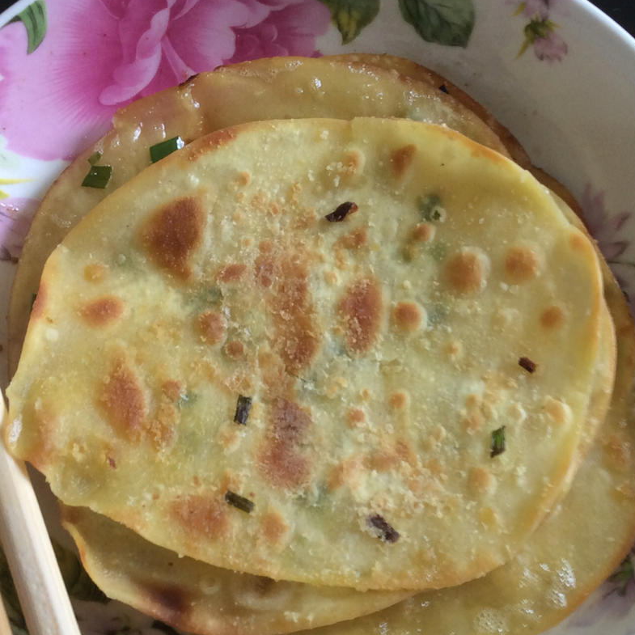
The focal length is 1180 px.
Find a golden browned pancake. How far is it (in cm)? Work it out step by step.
Position in the image: (318, 354)
Edge pixels: (21, 363), (611, 346)
Apparent size = √((611 - 21)² + (363 - 346)²) = 590 px
Actual size ≈ 13.2 cm
Distance = focal length × actual size / apparent size = 1180 × 13.2 / 590 = 26.4 cm
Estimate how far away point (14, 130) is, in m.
0.286
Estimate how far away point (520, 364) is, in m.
0.261
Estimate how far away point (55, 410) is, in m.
0.261
